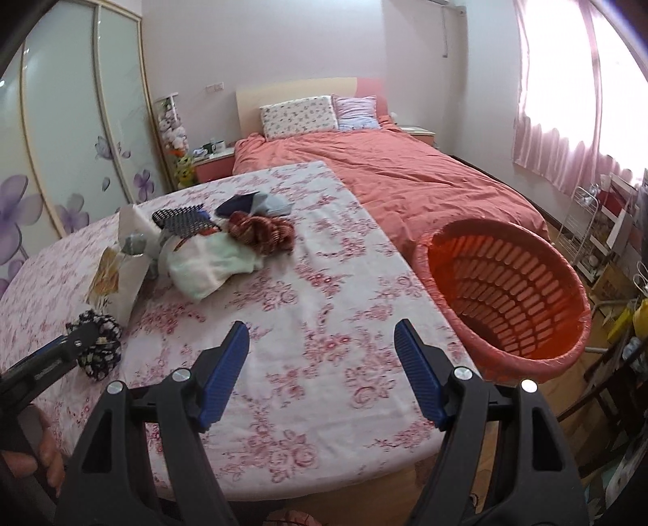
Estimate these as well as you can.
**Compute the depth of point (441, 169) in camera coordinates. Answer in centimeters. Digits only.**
121.5

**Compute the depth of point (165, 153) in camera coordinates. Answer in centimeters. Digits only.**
193.6

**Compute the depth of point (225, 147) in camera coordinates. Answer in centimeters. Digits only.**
209.3

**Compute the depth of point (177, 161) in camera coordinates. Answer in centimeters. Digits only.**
196.5

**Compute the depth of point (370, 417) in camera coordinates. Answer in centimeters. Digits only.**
14.4

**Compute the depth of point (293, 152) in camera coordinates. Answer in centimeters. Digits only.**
161.0

